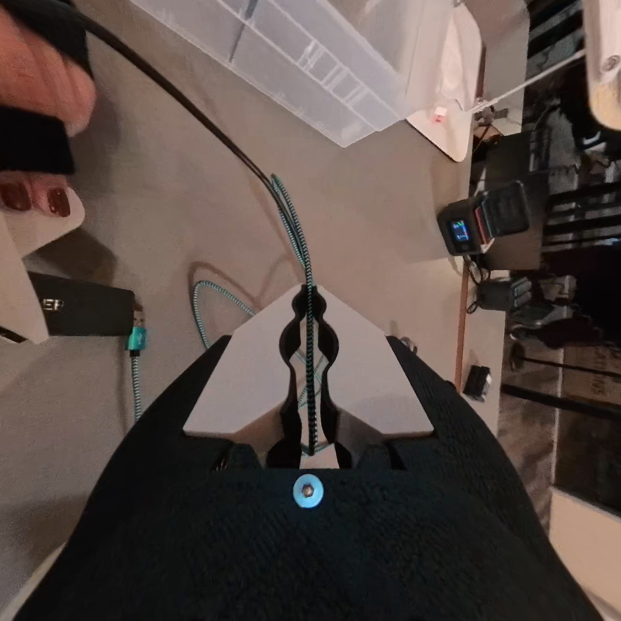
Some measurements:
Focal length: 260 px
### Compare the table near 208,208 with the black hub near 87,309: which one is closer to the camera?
The black hub

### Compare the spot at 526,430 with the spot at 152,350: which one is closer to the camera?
The spot at 152,350

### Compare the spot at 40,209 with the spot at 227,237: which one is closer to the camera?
The spot at 40,209

